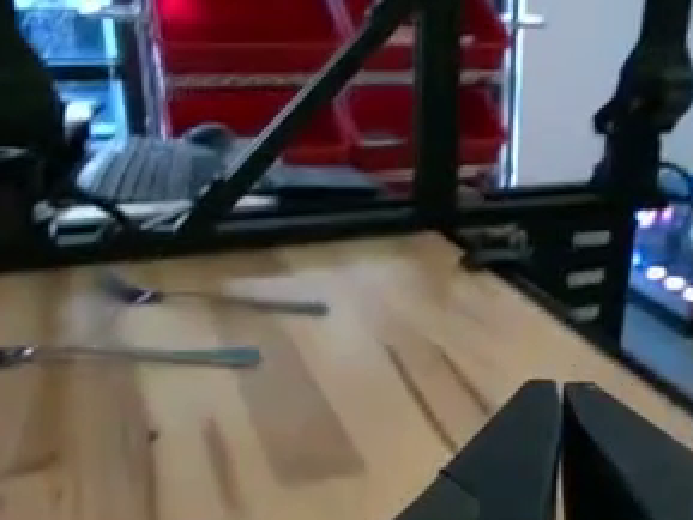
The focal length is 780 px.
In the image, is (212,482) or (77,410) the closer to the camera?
(212,482)

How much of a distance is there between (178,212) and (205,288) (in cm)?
11.9

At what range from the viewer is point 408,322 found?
550 millimetres

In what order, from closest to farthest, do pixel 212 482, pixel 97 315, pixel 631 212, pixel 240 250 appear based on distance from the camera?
pixel 212 482 < pixel 97 315 < pixel 240 250 < pixel 631 212

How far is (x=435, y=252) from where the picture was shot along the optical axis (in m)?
0.69

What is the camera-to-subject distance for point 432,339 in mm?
522

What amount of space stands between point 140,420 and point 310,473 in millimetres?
109

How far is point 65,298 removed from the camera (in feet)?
1.99

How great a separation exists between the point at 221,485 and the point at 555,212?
516 millimetres

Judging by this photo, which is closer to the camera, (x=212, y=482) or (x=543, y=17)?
(x=212, y=482)

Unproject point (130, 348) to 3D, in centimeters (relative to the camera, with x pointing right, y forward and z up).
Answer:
(-13.3, 52.0, -5.7)

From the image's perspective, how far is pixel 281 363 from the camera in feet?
1.63

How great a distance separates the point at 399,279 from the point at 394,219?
0.13 m

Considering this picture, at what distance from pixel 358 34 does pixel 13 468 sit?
441mm

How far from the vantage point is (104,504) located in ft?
1.21

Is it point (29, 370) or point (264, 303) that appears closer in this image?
point (29, 370)

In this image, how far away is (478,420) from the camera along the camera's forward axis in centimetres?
41.8

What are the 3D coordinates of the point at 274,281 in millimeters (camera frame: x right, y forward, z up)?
(-53, 630, -17)

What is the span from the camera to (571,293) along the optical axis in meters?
0.82

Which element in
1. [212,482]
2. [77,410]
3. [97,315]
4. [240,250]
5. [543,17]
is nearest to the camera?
[212,482]

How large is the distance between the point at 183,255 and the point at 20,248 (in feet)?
0.40

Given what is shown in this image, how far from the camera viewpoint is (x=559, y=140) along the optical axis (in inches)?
122.89

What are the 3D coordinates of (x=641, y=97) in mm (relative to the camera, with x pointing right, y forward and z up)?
(302, 763, 169)
